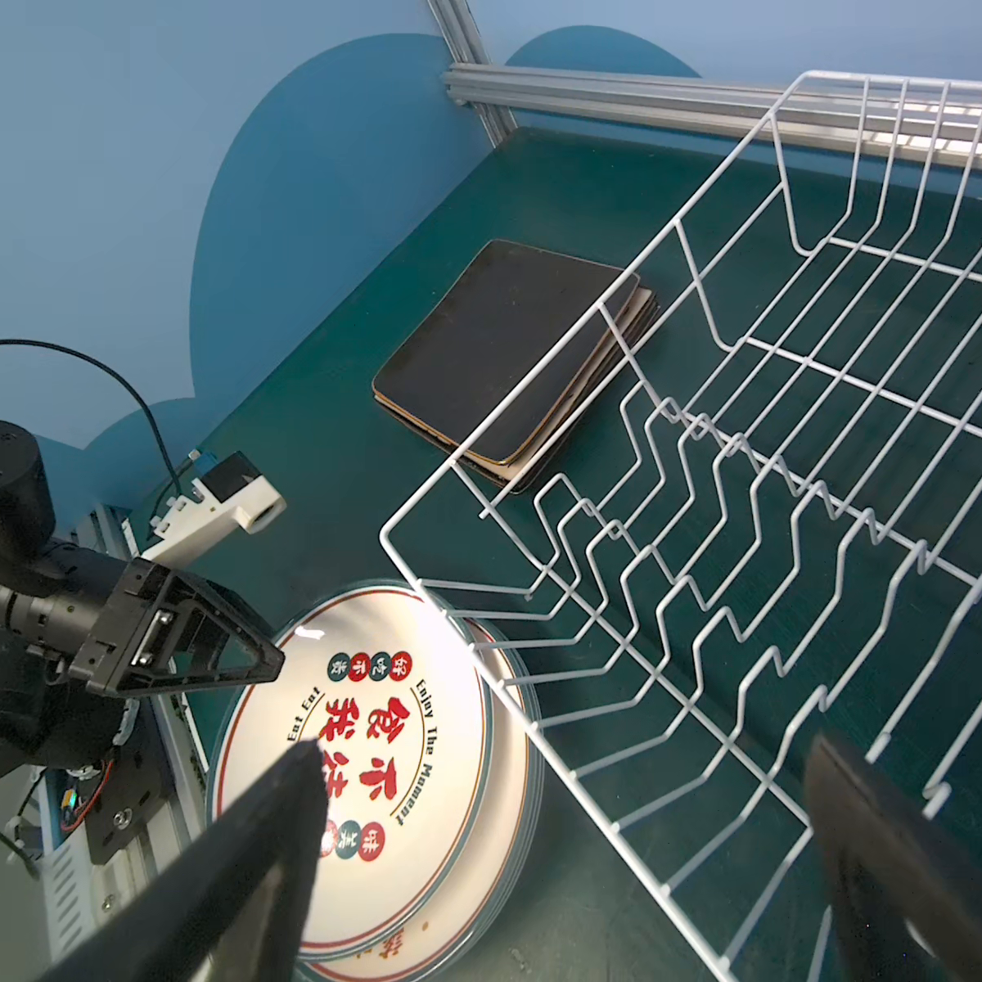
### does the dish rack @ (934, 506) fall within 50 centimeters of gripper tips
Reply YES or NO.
YES.

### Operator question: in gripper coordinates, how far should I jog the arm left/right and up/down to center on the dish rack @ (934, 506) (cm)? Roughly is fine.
The in-plane displacement from the gripper axis to the dish rack @ (934, 506) amounts to 22 centimeters to the right and 8 centimeters down.

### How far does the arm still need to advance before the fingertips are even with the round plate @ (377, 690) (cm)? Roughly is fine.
22 centimeters more.

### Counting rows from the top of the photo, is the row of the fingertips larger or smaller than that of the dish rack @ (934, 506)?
The row number is larger for the fingertips.

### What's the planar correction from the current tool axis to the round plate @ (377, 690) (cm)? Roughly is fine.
Move the gripper 13 centimeters to the left and 22 centimeters down.

